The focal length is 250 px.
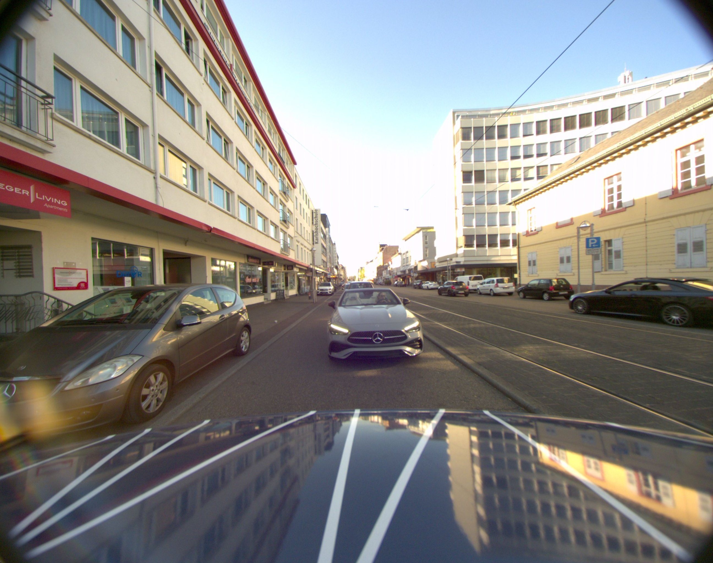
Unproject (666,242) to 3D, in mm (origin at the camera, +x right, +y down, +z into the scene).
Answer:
(16178, -2191, 13126)

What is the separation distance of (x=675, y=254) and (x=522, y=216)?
12.3 meters

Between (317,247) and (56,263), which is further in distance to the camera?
(317,247)

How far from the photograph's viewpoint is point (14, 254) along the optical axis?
5131 mm

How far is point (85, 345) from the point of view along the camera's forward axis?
2838 millimetres

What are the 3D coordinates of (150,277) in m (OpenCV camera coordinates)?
(-6.72, -0.22, 8.10)

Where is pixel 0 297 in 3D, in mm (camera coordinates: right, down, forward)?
(-7377, 268, 5164)

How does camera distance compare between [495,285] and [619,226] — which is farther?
[495,285]

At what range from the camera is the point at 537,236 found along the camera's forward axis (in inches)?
873

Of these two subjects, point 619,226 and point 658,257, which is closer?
point 658,257

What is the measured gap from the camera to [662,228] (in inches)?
523

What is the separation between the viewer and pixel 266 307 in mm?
17011

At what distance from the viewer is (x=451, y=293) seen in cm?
2244

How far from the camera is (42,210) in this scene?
417 cm

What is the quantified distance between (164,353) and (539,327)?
30.8 feet

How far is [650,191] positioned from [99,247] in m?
24.3

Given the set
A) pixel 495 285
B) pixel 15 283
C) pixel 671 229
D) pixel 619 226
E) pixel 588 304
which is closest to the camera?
pixel 15 283

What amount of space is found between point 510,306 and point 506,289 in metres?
7.56

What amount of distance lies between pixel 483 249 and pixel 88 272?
132 feet

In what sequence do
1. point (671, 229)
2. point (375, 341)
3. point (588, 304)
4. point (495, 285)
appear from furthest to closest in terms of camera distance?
point (495, 285) > point (671, 229) > point (588, 304) > point (375, 341)

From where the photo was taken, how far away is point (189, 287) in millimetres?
12110

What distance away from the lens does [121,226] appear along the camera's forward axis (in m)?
6.85

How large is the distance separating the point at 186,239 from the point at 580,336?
41.8 ft
